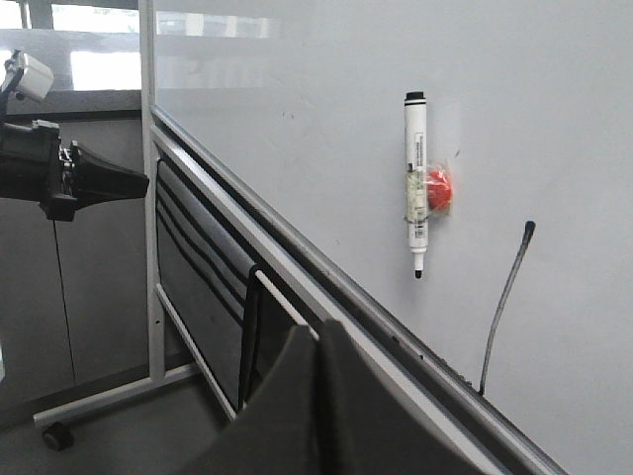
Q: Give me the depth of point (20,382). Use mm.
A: Somewhere near 1090 mm.
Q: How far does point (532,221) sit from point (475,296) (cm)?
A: They're about 7 cm apart.
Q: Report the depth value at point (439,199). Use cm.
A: Estimated at 35 cm.
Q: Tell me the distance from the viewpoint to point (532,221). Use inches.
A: That's 12 in.
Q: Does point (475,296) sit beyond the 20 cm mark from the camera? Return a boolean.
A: true
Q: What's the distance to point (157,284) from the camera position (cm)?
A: Somewhere near 109 cm.
